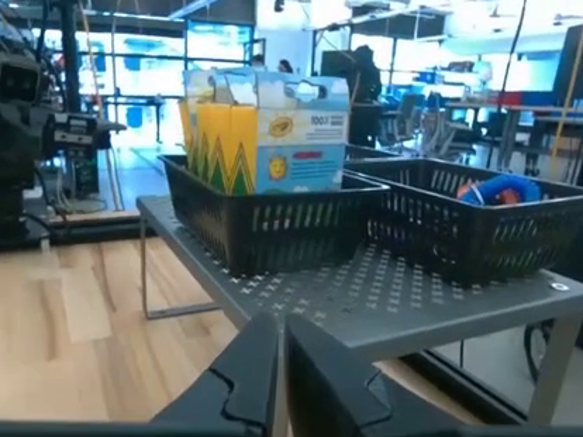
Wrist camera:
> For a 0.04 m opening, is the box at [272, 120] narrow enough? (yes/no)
No.
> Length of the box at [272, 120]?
10 cm.
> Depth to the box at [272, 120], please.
25 cm.
